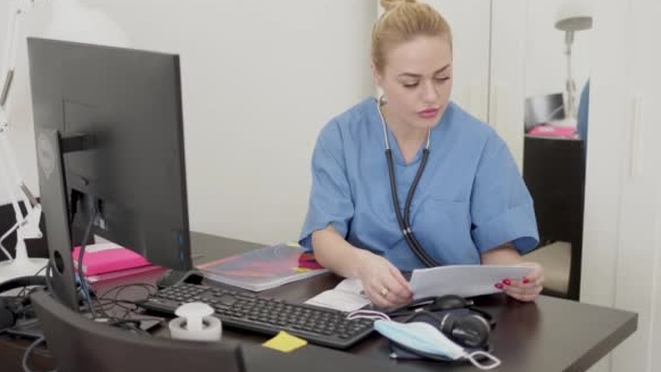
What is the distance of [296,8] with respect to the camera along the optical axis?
2.52m

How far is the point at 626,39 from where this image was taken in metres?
1.99

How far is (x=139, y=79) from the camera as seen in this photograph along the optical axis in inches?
43.8

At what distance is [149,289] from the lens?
4.99 ft

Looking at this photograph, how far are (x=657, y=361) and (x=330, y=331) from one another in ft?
4.04

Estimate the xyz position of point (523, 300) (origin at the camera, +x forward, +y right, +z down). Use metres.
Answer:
(1.37, 0.33, 0.20)

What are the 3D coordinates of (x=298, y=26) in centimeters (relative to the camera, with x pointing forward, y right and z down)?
(254, -10, -51)

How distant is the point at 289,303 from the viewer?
1344mm

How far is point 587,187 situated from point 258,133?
98cm

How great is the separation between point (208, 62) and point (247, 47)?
0.17 meters

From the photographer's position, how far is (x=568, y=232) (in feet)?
7.38

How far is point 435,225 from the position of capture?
63.7 inches

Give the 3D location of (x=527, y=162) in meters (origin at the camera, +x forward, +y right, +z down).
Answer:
(2.39, 0.59, -0.07)

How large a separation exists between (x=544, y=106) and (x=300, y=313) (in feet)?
4.50

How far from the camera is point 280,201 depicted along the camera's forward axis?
102 inches

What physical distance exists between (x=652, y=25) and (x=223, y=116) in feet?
3.85

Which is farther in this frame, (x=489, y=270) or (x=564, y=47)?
(x=564, y=47)

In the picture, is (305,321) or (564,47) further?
(564,47)

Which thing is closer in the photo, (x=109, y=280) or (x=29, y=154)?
(x=109, y=280)

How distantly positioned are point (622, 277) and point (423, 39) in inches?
37.0

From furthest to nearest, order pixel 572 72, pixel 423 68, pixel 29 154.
pixel 572 72 > pixel 29 154 > pixel 423 68

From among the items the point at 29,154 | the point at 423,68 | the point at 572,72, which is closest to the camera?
the point at 423,68

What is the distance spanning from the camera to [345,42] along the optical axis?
2.71 meters
